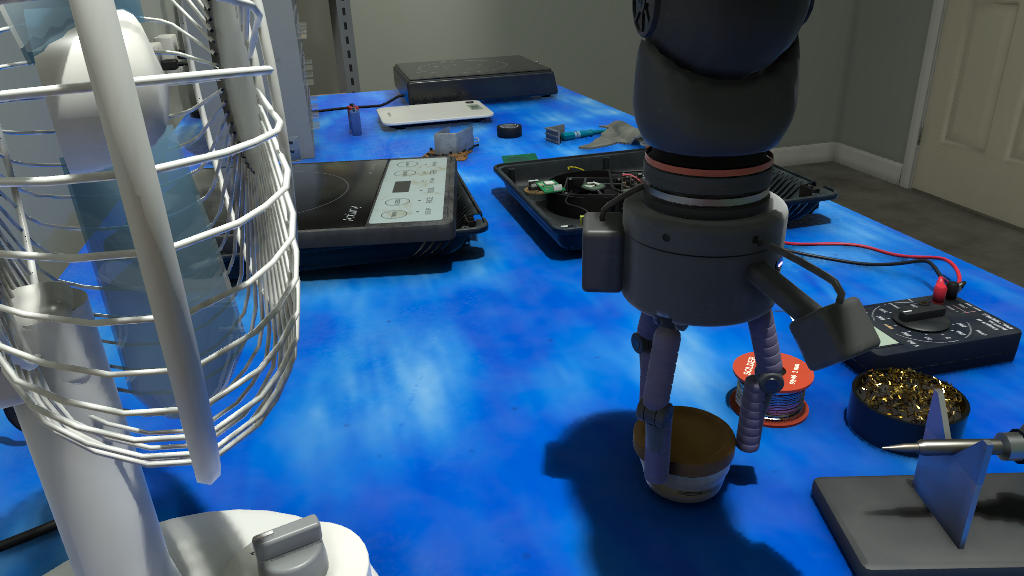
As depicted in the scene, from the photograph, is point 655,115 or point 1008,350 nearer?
point 655,115

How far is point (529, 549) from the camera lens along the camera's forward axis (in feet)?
1.34

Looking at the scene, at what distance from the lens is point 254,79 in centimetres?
22.9

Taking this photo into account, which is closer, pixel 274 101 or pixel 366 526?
pixel 274 101

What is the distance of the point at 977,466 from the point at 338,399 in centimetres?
40.9

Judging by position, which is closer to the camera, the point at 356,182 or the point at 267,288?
the point at 267,288

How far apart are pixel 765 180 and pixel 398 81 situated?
1.51 m

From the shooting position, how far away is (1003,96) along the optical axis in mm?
2863

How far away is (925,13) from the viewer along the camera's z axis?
10.397 feet

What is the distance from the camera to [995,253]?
2.66m

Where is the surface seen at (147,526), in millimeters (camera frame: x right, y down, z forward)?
(-146, 96, 294)

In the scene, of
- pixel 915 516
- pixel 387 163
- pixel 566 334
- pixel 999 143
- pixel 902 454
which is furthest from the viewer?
pixel 999 143

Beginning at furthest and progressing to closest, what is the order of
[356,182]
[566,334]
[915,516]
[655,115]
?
[356,182]
[566,334]
[915,516]
[655,115]

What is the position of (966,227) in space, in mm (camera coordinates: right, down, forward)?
(1801, -240, 2910)

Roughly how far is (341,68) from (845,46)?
8.059 ft

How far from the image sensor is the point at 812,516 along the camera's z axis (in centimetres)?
42.3

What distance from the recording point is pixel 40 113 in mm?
925

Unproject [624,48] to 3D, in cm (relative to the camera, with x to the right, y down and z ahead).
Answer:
(51.5, -109.6, 336.1)

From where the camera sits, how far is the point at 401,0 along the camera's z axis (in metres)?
3.04

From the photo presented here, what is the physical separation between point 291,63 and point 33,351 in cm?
101.9

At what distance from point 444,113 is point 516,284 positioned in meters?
0.81

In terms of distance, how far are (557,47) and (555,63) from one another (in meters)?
0.07

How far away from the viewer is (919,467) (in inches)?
16.39
